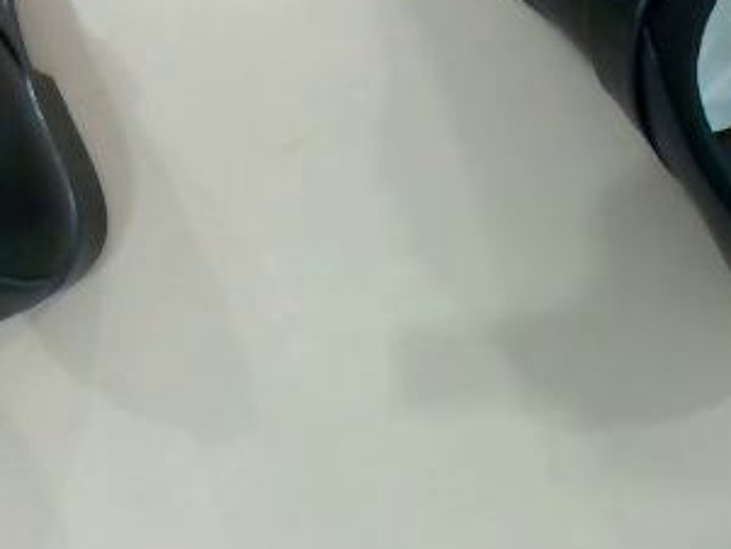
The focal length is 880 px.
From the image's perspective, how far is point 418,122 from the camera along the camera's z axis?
29.9cm

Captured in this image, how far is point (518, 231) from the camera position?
0.297m

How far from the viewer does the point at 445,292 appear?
30.3 centimetres

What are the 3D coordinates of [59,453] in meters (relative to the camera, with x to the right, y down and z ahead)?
(-0.122, 0.066, 0.330)

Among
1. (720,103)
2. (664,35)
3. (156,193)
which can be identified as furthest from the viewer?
(156,193)

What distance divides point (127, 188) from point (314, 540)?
147 mm

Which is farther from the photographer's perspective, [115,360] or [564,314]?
[115,360]

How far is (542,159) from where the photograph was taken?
11.58 inches

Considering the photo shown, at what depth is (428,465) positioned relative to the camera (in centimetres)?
30.8

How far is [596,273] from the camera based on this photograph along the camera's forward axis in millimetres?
295

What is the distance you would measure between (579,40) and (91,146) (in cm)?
17.8

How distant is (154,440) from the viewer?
0.323m

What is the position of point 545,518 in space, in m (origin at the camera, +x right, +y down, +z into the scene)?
(0.064, 0.088, 0.304)

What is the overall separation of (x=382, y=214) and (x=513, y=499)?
111mm

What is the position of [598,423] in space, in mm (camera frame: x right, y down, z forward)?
(81, 52, 298)

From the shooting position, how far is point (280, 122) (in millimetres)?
306

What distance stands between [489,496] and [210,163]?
15.5cm

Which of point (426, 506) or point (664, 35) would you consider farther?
point (426, 506)

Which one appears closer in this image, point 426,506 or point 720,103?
point 720,103

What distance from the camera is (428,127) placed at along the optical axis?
0.981 ft

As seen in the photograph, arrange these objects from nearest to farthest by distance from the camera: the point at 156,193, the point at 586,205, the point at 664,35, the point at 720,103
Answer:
the point at 664,35, the point at 720,103, the point at 586,205, the point at 156,193

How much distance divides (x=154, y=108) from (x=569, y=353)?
6.78 inches

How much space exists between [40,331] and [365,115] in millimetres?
148
